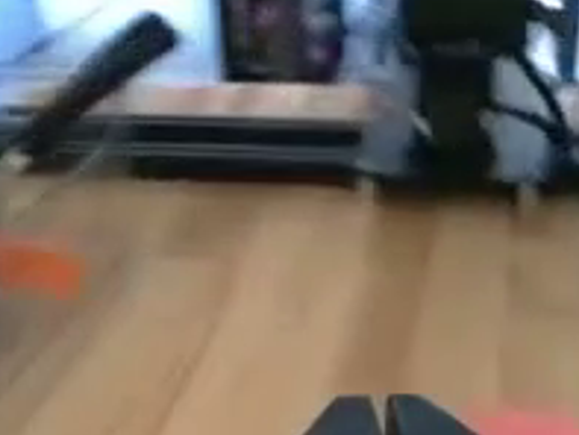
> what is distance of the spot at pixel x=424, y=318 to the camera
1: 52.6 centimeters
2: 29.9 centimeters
1
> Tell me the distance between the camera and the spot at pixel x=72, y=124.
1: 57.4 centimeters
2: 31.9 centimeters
1
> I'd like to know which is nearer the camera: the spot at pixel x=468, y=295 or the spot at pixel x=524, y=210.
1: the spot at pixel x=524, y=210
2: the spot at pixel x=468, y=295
2
